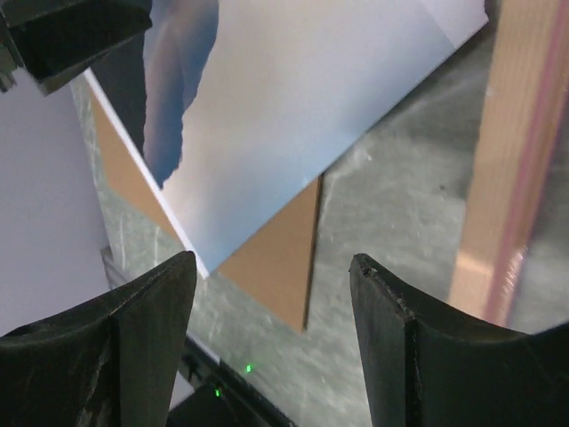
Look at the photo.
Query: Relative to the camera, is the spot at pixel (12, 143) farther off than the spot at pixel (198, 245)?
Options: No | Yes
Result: Yes
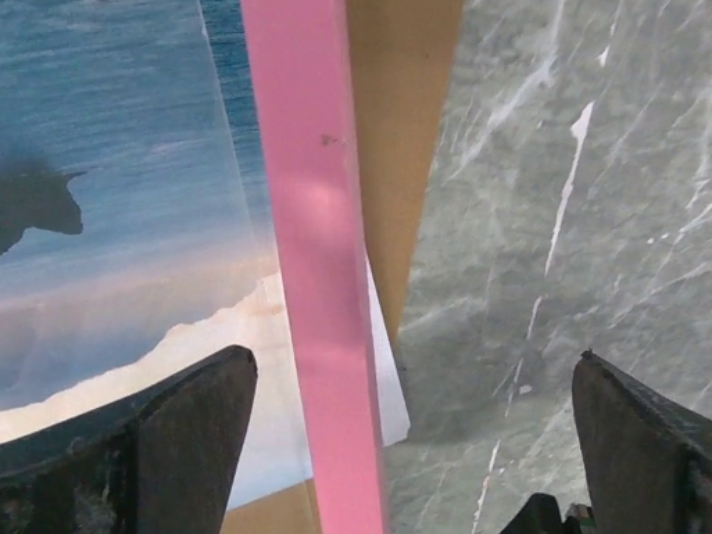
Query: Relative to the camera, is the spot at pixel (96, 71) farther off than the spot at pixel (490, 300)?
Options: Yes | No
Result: No
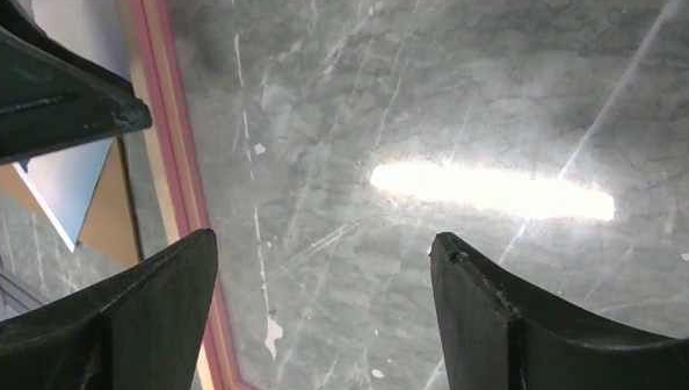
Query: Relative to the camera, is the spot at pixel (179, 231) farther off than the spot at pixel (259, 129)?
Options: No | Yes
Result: Yes
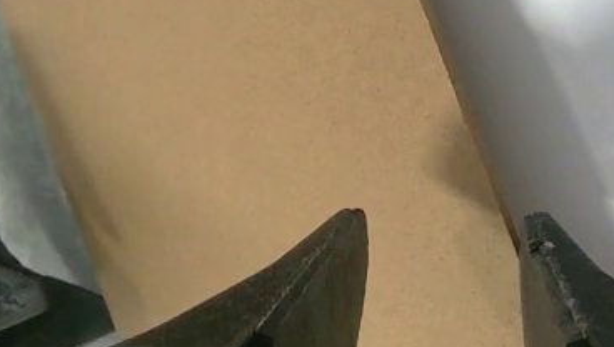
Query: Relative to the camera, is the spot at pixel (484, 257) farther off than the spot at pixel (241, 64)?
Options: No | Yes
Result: No
